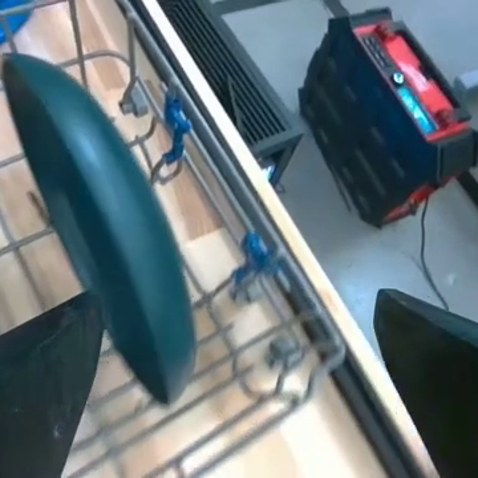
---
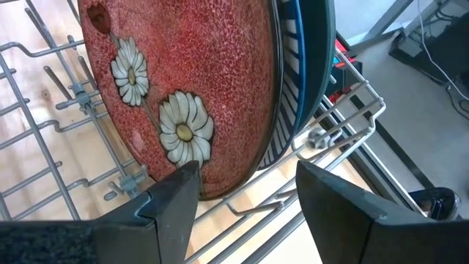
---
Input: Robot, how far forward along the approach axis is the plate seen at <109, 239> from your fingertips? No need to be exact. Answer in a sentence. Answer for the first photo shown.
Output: The gripper's remaining advance to be level with the plate seen at <109, 239> is 2 inches.
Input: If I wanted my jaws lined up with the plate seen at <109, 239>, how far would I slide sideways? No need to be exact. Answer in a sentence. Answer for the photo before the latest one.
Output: The lateral shift required before the jaws line up with the plate seen at <109, 239> is 2 inches left.
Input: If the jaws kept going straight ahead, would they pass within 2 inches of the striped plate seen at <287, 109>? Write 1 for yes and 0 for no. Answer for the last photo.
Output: 1
